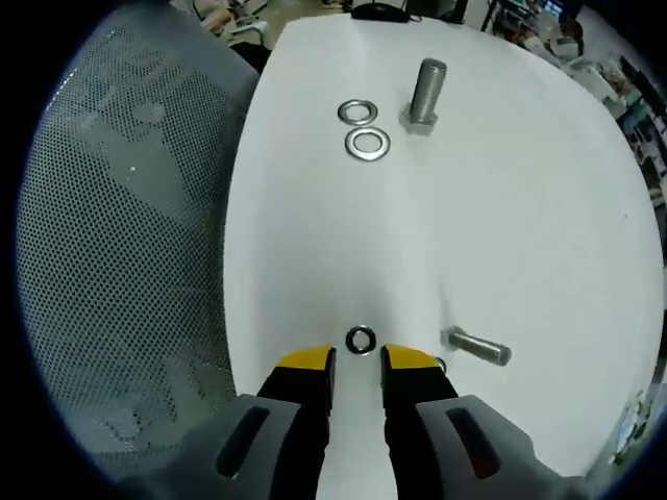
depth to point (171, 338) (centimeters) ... 13
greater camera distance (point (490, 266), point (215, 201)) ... point (215, 201)
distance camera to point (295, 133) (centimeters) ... 17
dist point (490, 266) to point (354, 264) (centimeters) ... 10
